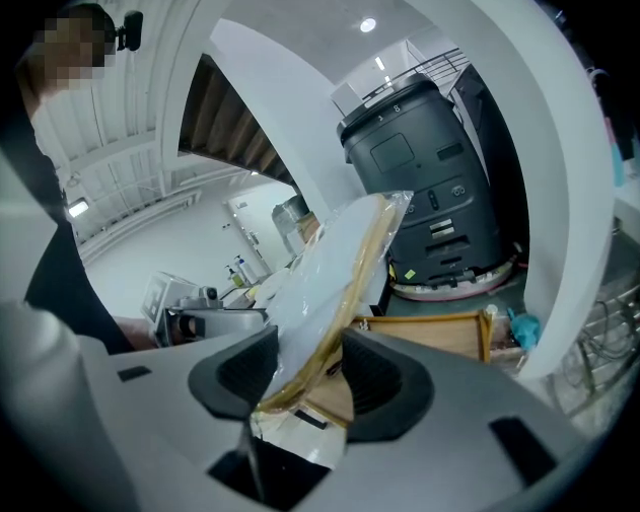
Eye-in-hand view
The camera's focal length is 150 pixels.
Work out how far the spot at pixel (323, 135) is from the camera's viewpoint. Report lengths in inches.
~33.8 inches
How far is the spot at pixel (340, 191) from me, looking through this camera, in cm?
~82.5 centimetres
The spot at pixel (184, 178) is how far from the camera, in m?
~1.880 metres
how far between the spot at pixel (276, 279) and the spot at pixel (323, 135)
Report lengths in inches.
~38.3 inches
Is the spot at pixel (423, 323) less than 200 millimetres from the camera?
no
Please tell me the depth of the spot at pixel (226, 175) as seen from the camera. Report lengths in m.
~2.466 metres
